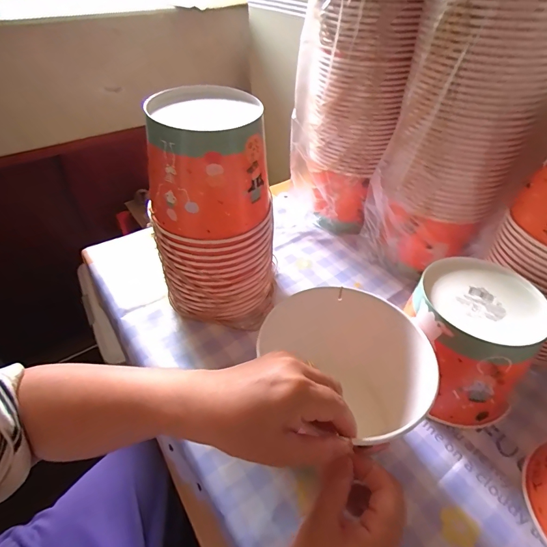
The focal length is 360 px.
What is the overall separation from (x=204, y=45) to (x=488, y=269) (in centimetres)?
104.4

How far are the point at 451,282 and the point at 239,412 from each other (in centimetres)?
30.0

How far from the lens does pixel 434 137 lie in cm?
44.8

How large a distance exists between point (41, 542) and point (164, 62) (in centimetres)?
116.4

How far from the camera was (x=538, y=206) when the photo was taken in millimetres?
411

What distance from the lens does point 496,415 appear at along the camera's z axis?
0.431 meters

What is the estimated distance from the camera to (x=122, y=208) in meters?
1.134

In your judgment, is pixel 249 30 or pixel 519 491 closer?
pixel 519 491

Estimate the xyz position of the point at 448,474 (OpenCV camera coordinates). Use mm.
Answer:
(185, 211, 392)

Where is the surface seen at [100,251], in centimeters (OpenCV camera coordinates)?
(-31.6, -4.1, 66.5)

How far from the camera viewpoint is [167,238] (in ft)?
1.487

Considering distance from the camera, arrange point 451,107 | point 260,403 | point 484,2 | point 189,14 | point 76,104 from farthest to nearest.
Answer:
point 76,104 > point 189,14 > point 451,107 > point 484,2 > point 260,403

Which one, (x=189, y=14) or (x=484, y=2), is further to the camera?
(x=189, y=14)

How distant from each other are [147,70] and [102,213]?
465 mm

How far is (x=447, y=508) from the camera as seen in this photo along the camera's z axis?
368 mm

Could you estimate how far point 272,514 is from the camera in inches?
14.18

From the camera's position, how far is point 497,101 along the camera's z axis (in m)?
0.404

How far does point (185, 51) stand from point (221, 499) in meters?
1.162

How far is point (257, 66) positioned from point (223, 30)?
0.226 m

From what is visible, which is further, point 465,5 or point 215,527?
point 215,527

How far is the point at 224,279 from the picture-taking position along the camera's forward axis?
487mm

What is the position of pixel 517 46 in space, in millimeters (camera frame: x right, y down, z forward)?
(249, -232, 364)

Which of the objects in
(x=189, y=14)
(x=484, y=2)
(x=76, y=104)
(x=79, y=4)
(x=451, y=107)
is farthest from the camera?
(x=79, y=4)
